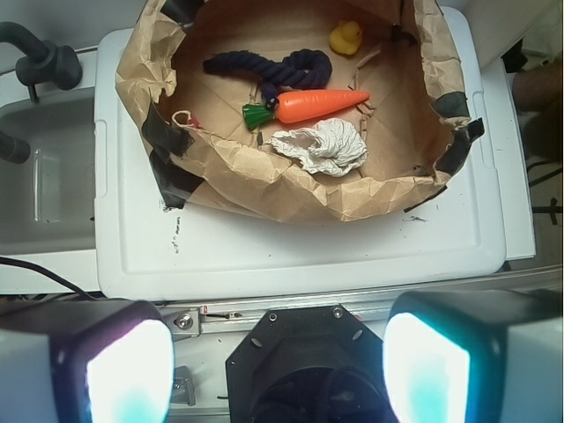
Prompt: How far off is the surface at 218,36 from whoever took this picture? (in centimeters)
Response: 29.9

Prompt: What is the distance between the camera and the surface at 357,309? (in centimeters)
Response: 27.7

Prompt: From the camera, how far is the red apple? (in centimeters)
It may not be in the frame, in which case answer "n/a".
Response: n/a

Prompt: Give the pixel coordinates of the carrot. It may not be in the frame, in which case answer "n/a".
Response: 319,103

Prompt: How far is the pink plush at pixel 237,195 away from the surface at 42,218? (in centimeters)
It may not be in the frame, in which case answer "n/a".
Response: n/a

